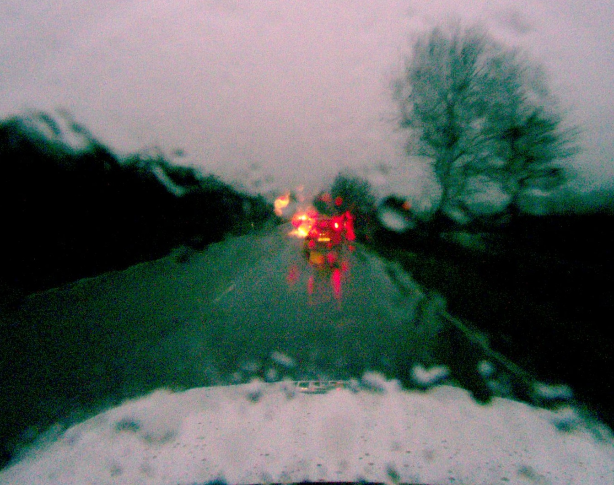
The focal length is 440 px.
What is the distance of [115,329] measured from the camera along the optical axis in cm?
631

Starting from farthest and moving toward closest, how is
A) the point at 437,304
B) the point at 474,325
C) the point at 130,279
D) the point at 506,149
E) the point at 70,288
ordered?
the point at 506,149
the point at 130,279
the point at 70,288
the point at 437,304
the point at 474,325

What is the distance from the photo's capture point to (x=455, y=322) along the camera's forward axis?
6451mm

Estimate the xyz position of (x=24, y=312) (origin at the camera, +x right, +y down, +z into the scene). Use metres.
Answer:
(-4.81, 1.16, 7.73)

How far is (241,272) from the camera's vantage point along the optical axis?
1191cm

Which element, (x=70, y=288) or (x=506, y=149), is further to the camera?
(x=506, y=149)

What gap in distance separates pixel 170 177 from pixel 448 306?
1138 inches

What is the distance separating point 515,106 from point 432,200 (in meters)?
10.8

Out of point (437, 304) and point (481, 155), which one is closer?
point (437, 304)

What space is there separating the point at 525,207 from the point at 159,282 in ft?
46.3

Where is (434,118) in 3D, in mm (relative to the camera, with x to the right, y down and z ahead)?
(7305, -7023, 24893)

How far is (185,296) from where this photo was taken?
890cm

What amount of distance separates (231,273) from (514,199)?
40.5 feet

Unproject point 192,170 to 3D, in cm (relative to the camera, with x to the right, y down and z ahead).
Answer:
(-982, -616, 3792)

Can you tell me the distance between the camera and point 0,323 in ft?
22.2

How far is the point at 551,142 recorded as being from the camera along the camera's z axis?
15749mm

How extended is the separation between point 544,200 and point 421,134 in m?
9.74

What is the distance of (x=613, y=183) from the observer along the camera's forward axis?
10082 mm

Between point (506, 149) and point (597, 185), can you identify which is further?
point (506, 149)

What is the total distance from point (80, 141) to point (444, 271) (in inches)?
692

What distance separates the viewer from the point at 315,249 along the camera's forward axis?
18746 mm

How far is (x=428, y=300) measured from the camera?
8064mm

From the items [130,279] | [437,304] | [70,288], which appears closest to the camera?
[437,304]
